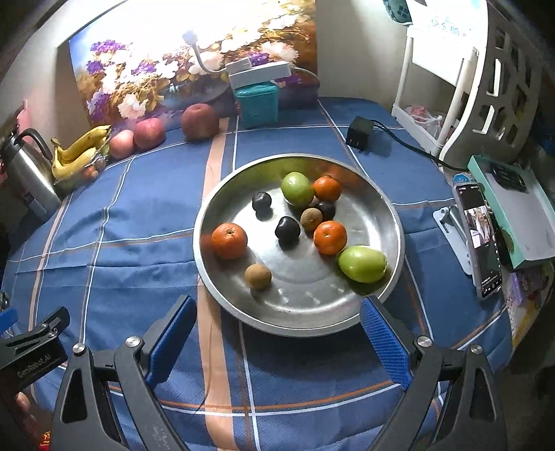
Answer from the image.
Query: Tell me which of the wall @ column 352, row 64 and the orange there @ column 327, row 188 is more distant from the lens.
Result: The farther one is the wall.
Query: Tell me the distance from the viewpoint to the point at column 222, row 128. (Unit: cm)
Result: About 40.0 cm.
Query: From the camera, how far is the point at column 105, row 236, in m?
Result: Depth: 0.269 m.
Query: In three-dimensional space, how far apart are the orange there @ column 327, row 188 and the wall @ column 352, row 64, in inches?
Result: About 17.9 in, straight-line.
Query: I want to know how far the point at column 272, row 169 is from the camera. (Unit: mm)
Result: It's roughly 288 mm from the lens.
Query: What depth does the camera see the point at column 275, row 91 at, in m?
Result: It's about 0.333 m away.
